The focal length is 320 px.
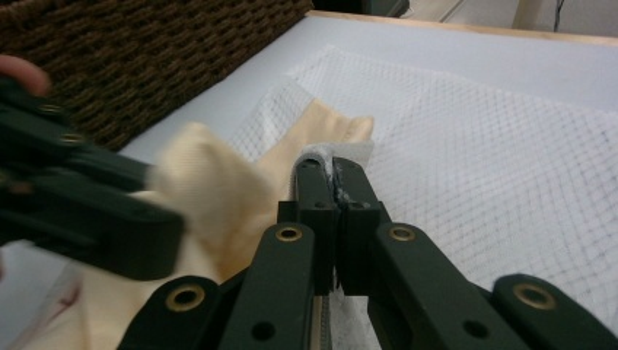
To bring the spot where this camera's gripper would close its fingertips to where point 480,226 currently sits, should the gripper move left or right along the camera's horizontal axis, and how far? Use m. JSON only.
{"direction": "right", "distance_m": 0.086}

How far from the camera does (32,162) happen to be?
0.105 metres

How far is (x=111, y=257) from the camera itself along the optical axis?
0.351 feet

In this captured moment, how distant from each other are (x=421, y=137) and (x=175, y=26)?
0.233m

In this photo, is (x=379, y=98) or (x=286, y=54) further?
(x=286, y=54)

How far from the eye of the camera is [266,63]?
1.154 ft

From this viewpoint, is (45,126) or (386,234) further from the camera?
(45,126)

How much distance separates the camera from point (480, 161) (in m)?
0.205

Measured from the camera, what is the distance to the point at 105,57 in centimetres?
24.7

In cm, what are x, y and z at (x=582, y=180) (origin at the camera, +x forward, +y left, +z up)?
(18.2, -15.9, -0.3)

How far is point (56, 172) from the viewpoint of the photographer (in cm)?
10.4

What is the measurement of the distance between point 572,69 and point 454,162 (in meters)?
0.147

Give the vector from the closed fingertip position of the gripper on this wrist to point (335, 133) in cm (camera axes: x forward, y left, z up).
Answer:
(12.3, -1.2, 4.0)

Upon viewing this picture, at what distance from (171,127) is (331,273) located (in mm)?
261

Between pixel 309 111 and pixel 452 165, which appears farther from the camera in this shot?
pixel 309 111

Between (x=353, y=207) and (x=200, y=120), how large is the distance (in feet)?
0.814

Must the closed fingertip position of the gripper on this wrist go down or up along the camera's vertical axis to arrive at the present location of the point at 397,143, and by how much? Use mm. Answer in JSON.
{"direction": "up", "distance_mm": 31}

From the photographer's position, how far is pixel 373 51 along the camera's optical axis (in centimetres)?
32.9

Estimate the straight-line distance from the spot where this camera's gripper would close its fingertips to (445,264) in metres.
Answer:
0.053

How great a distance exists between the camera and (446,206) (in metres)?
0.186

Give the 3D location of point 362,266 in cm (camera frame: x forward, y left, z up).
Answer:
(8.2, -1.4, -2.4)

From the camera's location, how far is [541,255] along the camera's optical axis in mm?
157

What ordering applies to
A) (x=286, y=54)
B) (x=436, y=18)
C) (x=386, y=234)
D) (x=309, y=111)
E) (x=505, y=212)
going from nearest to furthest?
(x=386, y=234)
(x=505, y=212)
(x=309, y=111)
(x=286, y=54)
(x=436, y=18)

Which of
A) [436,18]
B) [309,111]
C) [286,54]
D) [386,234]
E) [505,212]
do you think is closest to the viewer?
[386,234]

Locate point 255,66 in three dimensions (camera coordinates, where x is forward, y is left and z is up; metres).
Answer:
(0.350, 0.057, 0.121)

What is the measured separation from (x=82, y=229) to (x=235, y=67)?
282 mm
